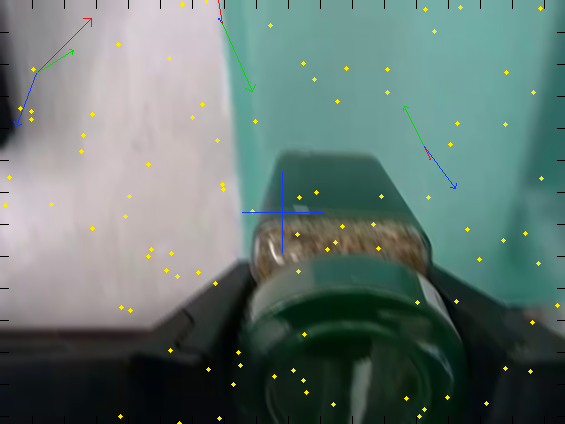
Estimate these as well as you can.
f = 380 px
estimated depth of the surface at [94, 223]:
9.9 inches
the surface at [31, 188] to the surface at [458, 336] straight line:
10.3 inches
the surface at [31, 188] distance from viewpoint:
9.6 inches
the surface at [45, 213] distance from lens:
9.8 inches
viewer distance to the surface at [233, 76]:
9.0 inches
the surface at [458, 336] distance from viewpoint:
2.7 inches
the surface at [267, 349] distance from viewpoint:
2.6 inches
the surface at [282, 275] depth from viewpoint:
3.0 inches
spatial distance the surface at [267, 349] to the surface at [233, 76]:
7.7 inches
